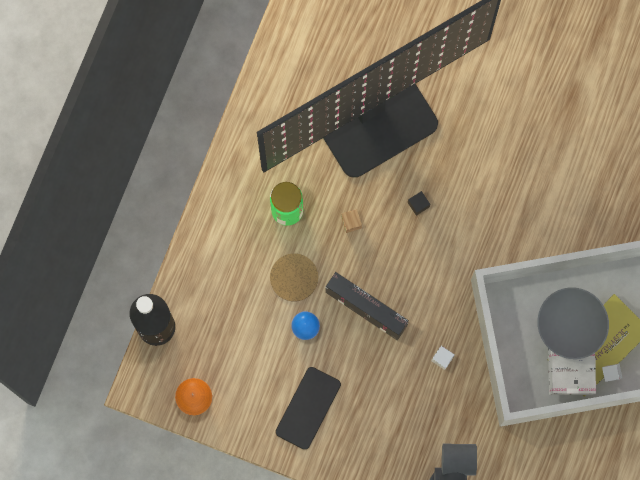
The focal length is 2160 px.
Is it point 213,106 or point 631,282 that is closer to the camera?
point 631,282

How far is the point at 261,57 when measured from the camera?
4.43m

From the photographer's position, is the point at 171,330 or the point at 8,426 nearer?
the point at 171,330

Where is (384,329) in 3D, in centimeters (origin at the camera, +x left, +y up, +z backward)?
(-12.8, -17.8, -429.7)

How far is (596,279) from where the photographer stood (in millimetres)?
4346

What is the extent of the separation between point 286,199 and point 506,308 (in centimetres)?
50.0

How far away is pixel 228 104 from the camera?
14.488ft

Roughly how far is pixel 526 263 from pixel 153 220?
1317 mm

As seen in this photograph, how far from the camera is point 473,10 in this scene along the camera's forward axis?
13.067ft

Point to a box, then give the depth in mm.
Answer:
[366, 306], 4258 mm

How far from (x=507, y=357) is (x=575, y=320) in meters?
0.17

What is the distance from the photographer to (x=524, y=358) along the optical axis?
4.32 meters

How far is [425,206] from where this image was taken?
4344 millimetres

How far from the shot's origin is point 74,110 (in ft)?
14.20

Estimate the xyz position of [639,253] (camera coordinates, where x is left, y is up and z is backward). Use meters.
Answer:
(-0.638, -0.027, -4.318)

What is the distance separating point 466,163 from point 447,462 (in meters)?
0.77

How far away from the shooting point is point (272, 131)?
3.96 m

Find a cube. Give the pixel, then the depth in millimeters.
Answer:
[612,372], 4251 millimeters

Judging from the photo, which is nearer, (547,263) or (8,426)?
(547,263)
